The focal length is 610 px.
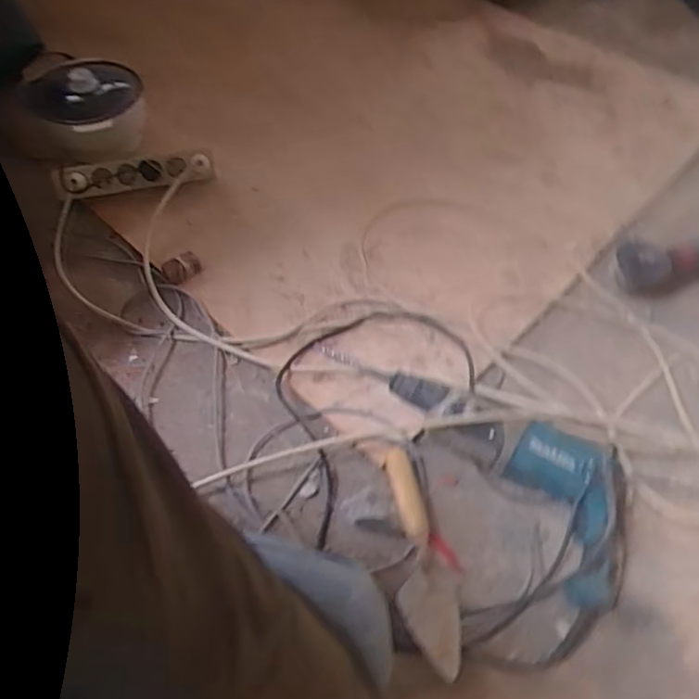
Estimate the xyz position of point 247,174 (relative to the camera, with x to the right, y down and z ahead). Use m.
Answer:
(-0.232, -0.396, 1.382)

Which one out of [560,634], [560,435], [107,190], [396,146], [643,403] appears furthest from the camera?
[396,146]

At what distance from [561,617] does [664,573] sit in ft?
0.523

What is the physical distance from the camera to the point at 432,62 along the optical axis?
53.02 inches

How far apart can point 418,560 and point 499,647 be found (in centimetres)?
13.4

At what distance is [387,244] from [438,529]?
499 millimetres

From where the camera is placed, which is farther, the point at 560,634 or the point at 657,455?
the point at 657,455

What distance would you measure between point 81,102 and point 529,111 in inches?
36.74

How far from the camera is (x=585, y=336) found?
966 mm

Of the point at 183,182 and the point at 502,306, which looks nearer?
the point at 502,306

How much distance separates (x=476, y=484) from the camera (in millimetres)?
840

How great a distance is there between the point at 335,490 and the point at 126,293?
472 millimetres

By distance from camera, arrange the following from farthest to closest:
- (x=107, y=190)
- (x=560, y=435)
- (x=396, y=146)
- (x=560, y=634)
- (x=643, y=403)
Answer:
(x=396, y=146) > (x=107, y=190) > (x=643, y=403) > (x=560, y=435) > (x=560, y=634)

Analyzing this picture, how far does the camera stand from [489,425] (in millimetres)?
815

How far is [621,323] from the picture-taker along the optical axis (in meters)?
0.989

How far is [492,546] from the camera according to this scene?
0.779 m

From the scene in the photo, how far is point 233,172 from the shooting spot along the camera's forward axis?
4.522ft

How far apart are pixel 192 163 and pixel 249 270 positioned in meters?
0.251

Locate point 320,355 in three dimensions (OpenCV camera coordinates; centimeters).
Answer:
(-4.4, 0.9, 92.2)

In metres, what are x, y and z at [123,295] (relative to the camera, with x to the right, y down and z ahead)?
(-0.367, -0.088, 0.990)

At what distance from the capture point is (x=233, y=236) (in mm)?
1090

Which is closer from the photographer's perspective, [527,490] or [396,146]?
[527,490]

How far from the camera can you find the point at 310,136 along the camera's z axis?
133.9cm
